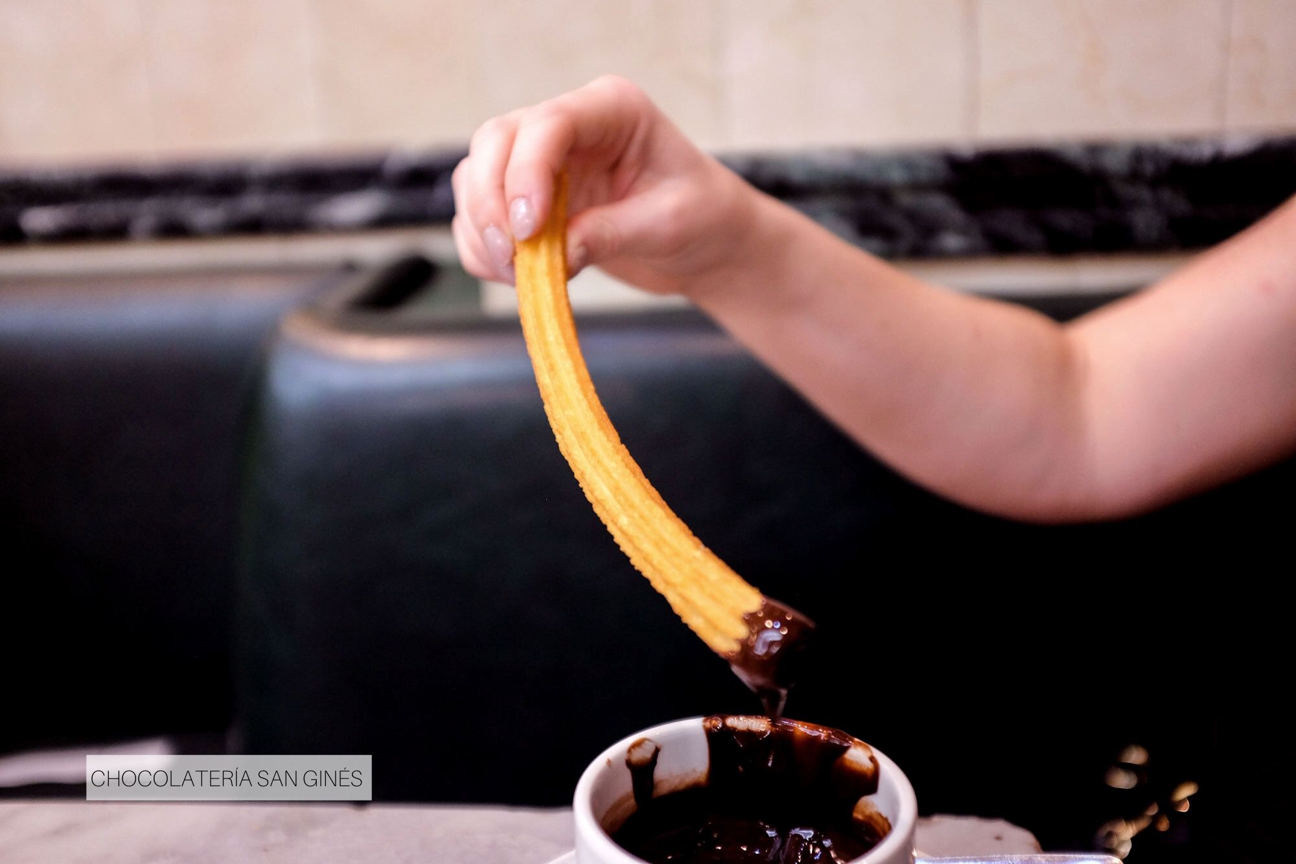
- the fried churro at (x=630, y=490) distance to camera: 45.2 centimetres
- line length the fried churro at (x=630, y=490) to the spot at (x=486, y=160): 15.9 centimetres
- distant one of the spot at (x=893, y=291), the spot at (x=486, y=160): the spot at (x=893, y=291)
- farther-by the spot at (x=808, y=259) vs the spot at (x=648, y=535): 21.5 centimetres
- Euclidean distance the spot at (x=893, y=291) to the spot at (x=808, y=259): 4.7 centimetres
